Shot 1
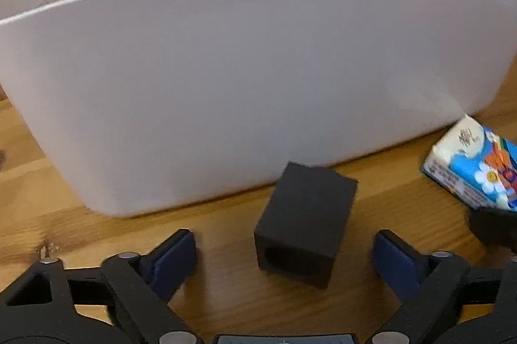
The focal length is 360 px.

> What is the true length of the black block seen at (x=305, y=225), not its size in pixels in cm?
Around 5.0 cm long.
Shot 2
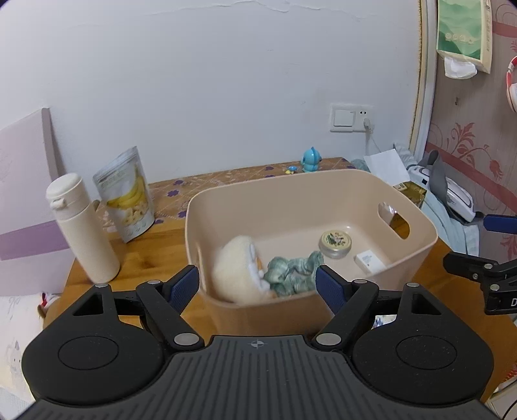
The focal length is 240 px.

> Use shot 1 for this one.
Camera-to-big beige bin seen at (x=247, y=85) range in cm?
12.2 cm or so.
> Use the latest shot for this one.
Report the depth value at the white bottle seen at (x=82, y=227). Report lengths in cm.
27.6 cm.
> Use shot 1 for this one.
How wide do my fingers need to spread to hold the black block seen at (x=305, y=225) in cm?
Roughly 3.3 cm.
